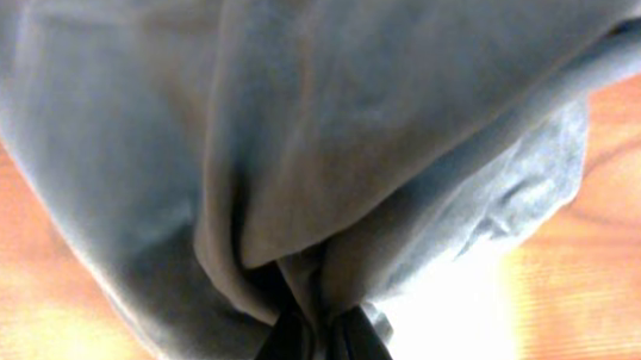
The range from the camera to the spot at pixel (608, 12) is 19.2 cm.
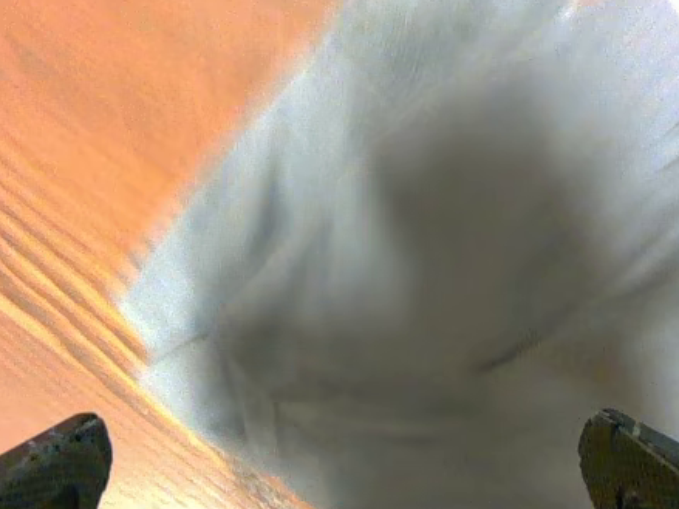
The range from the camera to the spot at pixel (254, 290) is 18.5 cm.
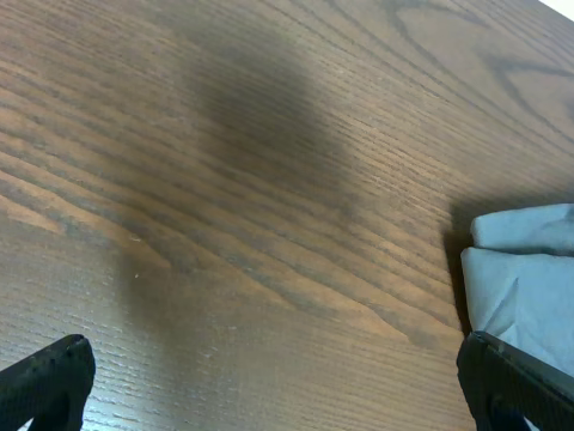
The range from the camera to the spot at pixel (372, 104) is 29.1 cm.
